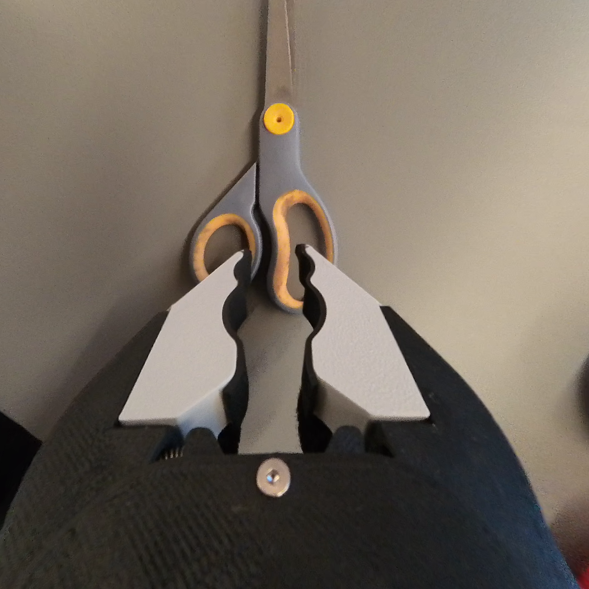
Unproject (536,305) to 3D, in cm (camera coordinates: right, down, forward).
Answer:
(14.1, 0.5, 17.8)

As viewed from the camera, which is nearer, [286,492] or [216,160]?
[286,492]

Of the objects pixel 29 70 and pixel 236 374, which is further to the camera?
pixel 29 70

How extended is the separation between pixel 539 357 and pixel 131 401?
215 mm

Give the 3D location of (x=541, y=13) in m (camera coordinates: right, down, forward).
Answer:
(0.140, -0.161, 0.163)

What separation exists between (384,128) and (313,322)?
133 mm

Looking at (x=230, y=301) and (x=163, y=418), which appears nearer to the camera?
(x=163, y=418)

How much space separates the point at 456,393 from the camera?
7.3cm

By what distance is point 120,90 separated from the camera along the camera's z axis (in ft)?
0.536

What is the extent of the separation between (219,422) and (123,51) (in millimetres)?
218

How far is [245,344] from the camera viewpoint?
17.9cm

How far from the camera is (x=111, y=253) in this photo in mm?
173

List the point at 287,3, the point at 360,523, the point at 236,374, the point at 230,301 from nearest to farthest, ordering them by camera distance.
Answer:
the point at 360,523 < the point at 236,374 < the point at 230,301 < the point at 287,3

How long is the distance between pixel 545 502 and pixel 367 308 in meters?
0.195

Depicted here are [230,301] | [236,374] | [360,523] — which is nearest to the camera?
[360,523]

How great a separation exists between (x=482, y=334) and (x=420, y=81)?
0.504ft

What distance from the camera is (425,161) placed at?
170mm

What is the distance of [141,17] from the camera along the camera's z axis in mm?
159

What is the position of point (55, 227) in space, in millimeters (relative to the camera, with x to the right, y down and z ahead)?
(-152, -43, 170)

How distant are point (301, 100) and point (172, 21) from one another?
92mm

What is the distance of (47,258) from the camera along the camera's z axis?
172 mm

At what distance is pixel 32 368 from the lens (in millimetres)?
179

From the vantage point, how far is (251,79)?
0.164m
